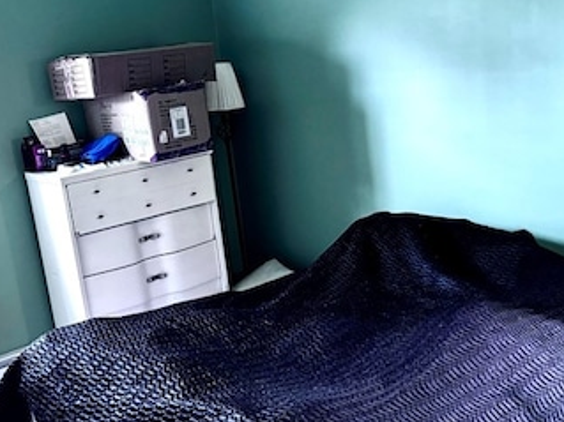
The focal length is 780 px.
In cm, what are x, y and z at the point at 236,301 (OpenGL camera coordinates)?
(-16, -32, -273)

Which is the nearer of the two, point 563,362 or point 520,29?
point 563,362

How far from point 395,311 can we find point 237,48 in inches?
73.7

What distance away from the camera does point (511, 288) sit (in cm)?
267

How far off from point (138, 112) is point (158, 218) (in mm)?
490

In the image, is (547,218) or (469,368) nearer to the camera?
(469,368)

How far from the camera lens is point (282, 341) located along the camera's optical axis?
2.42 metres

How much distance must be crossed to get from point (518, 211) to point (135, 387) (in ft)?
5.50

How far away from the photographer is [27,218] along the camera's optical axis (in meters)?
3.52

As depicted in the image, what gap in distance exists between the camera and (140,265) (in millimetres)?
3448

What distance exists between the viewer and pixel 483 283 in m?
2.75

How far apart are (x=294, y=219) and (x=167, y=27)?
1.15 meters

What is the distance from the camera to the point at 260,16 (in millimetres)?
3797

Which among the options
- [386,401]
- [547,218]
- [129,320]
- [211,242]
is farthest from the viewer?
[211,242]

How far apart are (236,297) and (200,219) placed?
95 cm

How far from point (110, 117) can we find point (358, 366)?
5.97ft

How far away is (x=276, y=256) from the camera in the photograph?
13.5 ft

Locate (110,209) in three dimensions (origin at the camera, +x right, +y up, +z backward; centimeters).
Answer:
(-74, 1, -330)

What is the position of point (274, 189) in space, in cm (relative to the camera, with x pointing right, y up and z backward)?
(-4, 11, -400)

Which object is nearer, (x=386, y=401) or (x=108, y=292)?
(x=386, y=401)

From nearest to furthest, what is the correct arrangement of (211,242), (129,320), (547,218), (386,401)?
(386,401) → (129,320) → (547,218) → (211,242)

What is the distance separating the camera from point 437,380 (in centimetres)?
209

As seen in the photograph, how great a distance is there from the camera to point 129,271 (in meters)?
3.41
